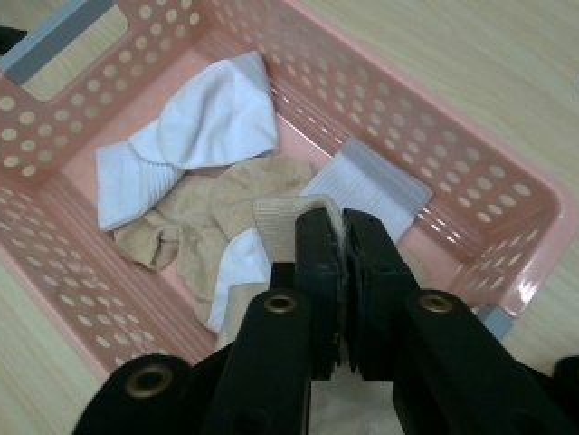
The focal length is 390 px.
Q1. which is nearer, the surface at 252,118 or the surface at 427,116
A1. surface at 427,116

Q2. Depth of the surface at 149,20 from the viewer? (in cm) Leave out the unit.
A2. 27.6

Q3. how far the surface at 230,136 from the surface at 433,314
(in cm) Leave out the unit.
A3. 23.8

Q4. Let me know how far beyond the surface at 433,314 the surface at 569,240 sits along the viewing direction. (in cm) Leave out the unit.
A4. 10.7

